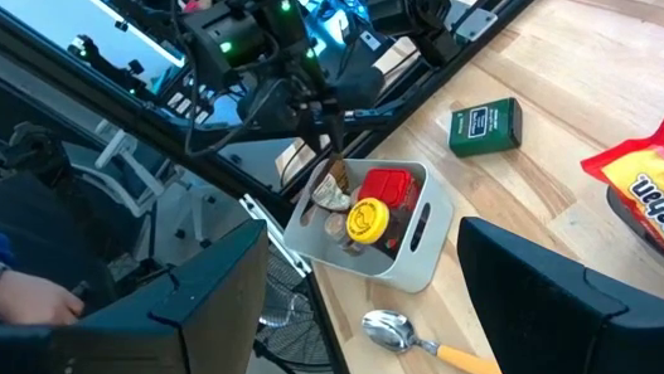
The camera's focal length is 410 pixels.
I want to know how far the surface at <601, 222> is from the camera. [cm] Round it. About 39 centimeters.
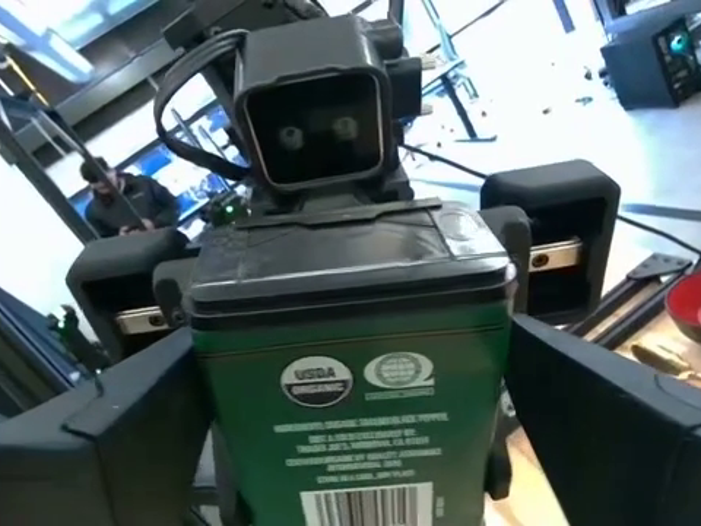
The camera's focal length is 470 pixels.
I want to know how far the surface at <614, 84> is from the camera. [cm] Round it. About 338 centimeters.
